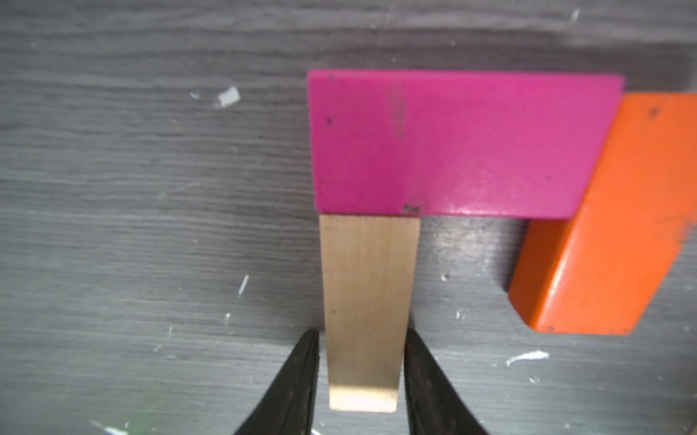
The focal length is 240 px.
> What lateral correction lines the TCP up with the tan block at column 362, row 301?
2 millimetres to the right
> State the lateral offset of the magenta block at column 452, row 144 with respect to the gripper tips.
19 millimetres to the right
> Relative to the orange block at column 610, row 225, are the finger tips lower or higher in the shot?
lower
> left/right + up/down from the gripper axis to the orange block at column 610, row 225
58 millimetres to the right, 60 millimetres up
